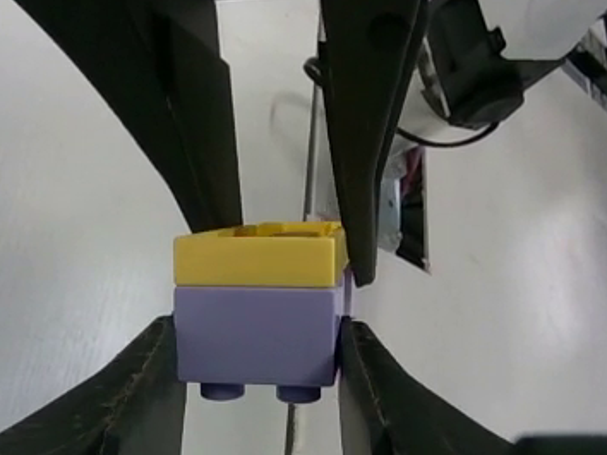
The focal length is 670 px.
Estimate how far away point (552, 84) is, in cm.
85.9
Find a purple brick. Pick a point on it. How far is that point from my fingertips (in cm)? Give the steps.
Where the fingertips would meet: at (262, 337), depth ≈ 14.9 cm
Purple brick: at (239, 333), depth ≈ 13.3 cm
Forward = object depth - fingertip depth = 13.3 - 14.9 = -1.6 cm
Right of the fingertips ≈ -0.4 cm
Down from the fingertips ≈ -0.3 cm
Straight-line distance = √(forward² + right² + down²) = √((-1.6)² + (-0.4)² + (-0.3)²) = 1.7 cm
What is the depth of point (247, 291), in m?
0.132
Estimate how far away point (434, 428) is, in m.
0.085
